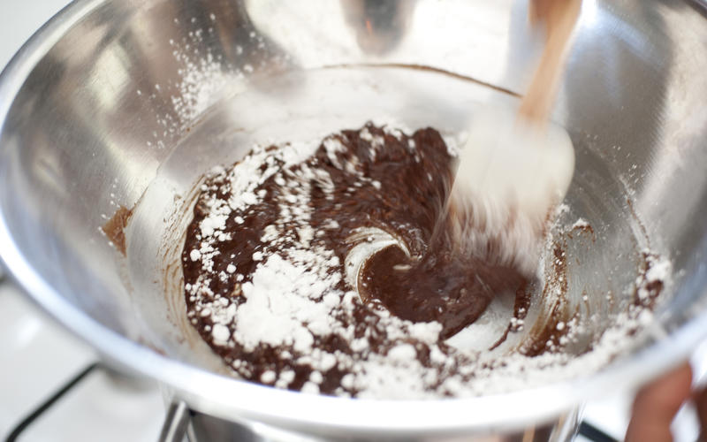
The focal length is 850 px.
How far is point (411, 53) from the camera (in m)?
0.41
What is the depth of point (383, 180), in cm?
38.8
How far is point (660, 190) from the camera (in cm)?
33.8
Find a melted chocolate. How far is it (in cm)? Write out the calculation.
Position in the image: (337, 213)
Edge pixels: (183, 269), (517, 271)
Span in pixels = sqrt((517 - 183)^2 + (271 - 269)^2) = 334 px
Actual span ≈ 14.5 cm
Depth = focal length * actual span / span in pixels = 850 * 14.5 / 334 = 36.9 cm
